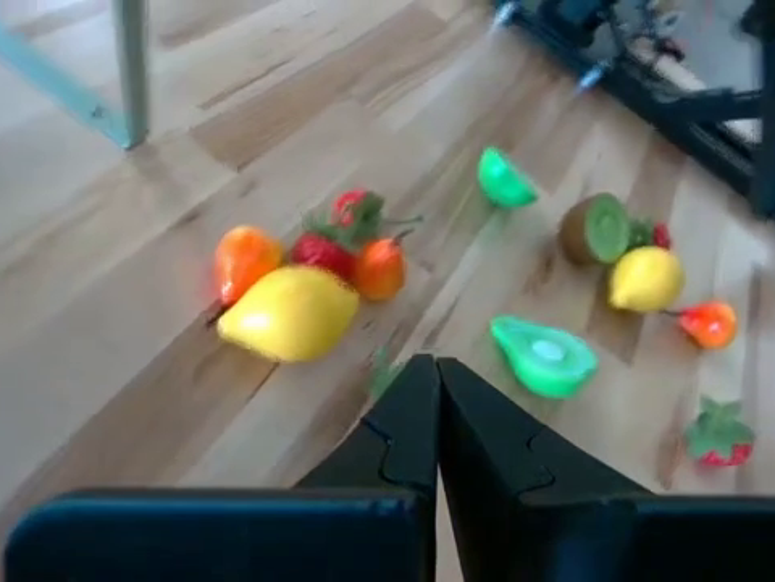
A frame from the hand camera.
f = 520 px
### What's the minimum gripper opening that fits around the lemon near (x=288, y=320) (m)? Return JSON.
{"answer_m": 0.048}

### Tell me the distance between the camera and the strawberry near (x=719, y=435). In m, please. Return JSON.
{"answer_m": 0.305}

